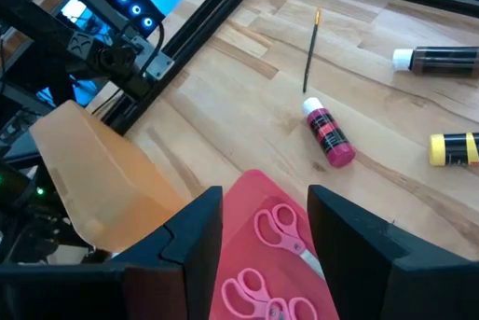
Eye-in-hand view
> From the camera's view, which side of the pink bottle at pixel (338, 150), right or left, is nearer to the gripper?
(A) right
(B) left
B
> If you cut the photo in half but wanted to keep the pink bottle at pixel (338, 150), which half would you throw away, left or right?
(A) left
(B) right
A
